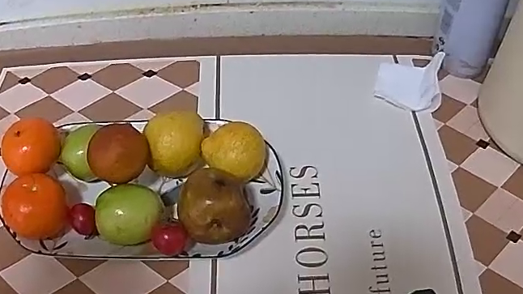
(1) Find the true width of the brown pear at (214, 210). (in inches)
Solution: Somewhere near 2.3 inches.
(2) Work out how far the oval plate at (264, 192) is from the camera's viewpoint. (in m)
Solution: I'd estimate 0.465 metres.
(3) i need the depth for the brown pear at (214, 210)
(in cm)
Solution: Close to 40.3 centimetres.
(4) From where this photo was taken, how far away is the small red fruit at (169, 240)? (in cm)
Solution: Depth: 41.1 centimetres.
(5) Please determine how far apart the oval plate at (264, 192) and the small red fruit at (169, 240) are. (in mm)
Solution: I'd say 107 millimetres.
